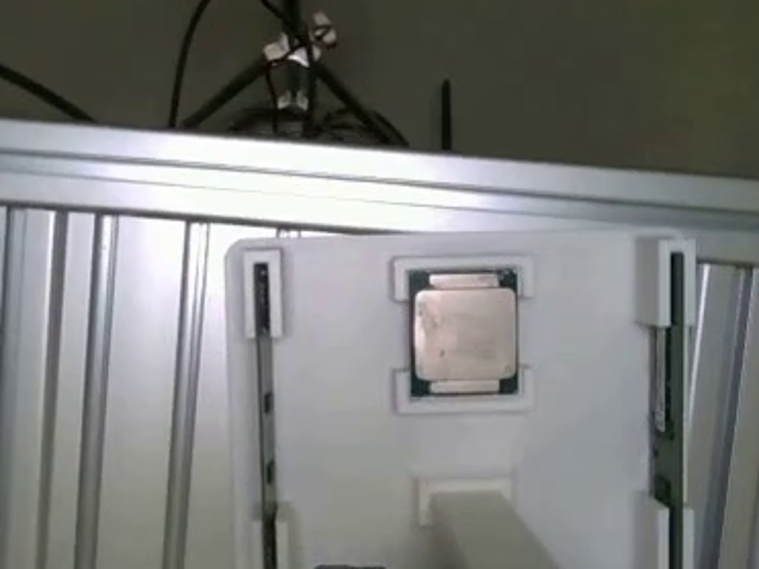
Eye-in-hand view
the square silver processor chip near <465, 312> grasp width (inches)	1.7
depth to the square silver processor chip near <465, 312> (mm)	329
